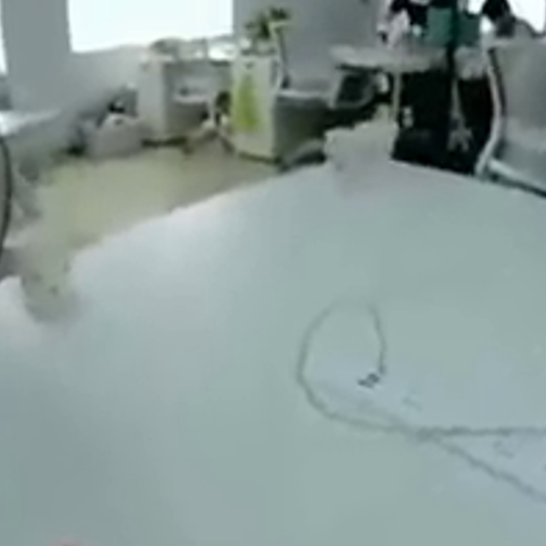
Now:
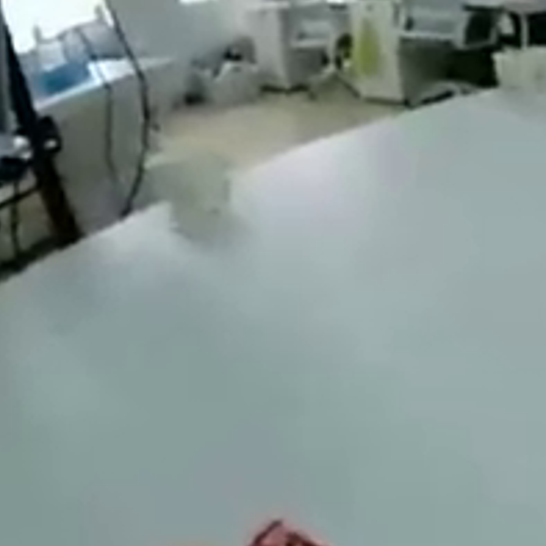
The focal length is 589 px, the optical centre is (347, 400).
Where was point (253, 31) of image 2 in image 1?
[138, 84]
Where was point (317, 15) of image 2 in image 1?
[199, 70]
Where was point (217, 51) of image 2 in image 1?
[102, 103]
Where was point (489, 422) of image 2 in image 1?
[238, 472]
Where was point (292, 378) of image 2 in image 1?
[94, 437]
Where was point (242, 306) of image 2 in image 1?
[65, 376]
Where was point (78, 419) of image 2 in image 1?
out of view
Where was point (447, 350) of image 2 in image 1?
[217, 414]
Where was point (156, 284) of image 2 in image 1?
[2, 354]
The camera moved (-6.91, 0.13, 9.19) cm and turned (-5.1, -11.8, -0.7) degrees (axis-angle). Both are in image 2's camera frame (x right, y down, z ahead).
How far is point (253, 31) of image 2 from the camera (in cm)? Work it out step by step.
Same point in image 1: (138, 84)
Lens distortion: too large to triangulate
Depth ≈ 409.2 cm
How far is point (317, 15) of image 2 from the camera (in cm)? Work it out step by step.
Same point in image 1: (199, 70)
Lens distortion: too large to triangulate
Depth ≈ 376.1 cm
